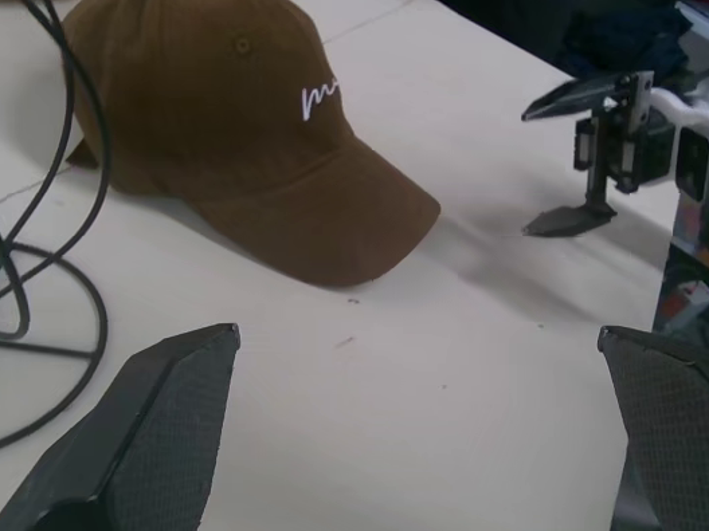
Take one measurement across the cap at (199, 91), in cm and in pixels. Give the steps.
True span ≈ 25.5 cm
Edges: (63, 22), (439, 213)
Span in the image = sqrt((439 - 63)^2 + (213 - 22)^2) = 422 px
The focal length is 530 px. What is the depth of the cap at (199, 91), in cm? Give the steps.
Depth = focal length * true span / span in the image = 530 * 25.5 / 422 = 32.0 cm
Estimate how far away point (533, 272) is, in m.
0.39
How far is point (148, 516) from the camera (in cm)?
6.5
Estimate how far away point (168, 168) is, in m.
0.31
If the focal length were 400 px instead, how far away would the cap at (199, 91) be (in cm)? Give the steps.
Depth = focal length * true span / span in the image = 400 * 25.5 / 422 = 24.2 cm
